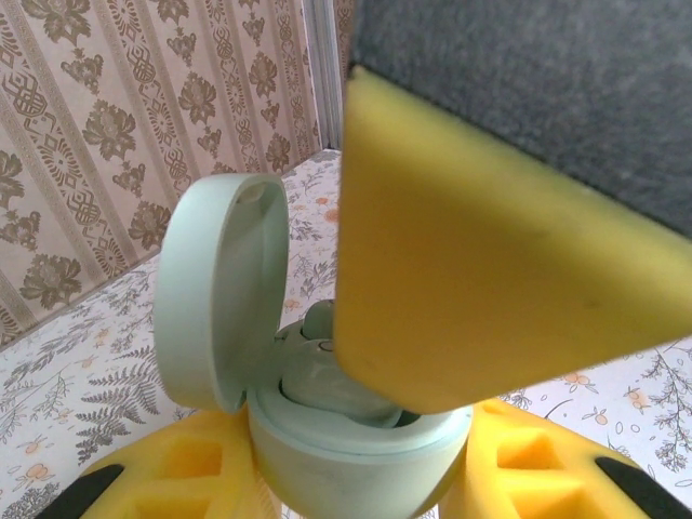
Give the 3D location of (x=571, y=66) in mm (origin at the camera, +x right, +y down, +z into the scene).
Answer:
(16, -14, 29)

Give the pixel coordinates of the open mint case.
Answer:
(216, 293)

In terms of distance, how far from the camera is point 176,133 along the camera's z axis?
599mm

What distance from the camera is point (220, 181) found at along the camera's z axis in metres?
0.064

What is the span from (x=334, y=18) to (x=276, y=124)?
215 millimetres

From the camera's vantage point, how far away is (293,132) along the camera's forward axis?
805 mm

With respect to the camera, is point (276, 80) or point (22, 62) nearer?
point (22, 62)

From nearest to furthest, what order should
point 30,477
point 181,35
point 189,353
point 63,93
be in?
point 189,353
point 30,477
point 63,93
point 181,35

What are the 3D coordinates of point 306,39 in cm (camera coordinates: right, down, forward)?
(-7.9, -40.5, 76.9)

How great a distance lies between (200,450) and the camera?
68mm

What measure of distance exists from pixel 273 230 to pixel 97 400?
1.228 feet

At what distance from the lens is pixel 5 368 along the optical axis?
0.422 m

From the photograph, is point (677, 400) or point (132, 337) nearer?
point (677, 400)

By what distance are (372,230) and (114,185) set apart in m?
0.598

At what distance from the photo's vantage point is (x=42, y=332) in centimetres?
46.2

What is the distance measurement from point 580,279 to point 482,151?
0.012 m

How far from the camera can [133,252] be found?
0.587 m

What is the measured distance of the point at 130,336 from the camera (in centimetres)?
44.4
